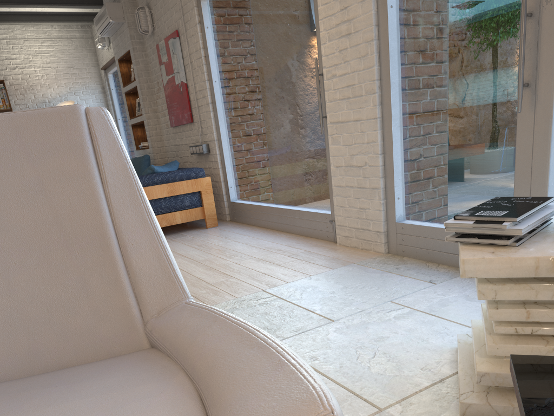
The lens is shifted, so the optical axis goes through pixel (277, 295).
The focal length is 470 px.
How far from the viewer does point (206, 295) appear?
2.87 meters

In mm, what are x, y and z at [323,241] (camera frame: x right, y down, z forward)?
(384, -448, 3867)

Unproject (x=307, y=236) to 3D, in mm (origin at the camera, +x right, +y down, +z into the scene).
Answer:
(261, -518, 4104)

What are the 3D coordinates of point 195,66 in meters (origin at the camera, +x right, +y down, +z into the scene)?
(-0.88, -2.45, 5.04)

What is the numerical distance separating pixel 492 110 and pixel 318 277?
1.30 meters

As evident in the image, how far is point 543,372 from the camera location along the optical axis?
968 mm

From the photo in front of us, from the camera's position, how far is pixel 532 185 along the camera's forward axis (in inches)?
89.5

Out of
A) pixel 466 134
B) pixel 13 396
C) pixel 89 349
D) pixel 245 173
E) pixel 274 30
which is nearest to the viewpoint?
pixel 13 396

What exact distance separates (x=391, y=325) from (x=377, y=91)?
5.31 feet

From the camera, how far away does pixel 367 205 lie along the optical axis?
3278 mm

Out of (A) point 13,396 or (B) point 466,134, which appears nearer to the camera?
(A) point 13,396

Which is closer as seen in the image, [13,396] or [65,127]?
[13,396]

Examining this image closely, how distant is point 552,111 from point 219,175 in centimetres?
369

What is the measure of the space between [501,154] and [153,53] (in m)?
5.03

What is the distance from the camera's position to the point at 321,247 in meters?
3.66

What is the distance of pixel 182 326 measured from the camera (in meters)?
1.05

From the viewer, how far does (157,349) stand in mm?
1118

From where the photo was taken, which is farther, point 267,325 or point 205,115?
point 205,115

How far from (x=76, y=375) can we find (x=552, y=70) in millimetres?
2260

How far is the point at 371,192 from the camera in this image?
126 inches

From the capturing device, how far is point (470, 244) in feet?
4.51

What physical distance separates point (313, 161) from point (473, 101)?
155 cm

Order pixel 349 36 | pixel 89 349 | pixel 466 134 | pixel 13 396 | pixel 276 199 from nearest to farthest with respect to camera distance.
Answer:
pixel 13 396 < pixel 89 349 < pixel 466 134 < pixel 349 36 < pixel 276 199
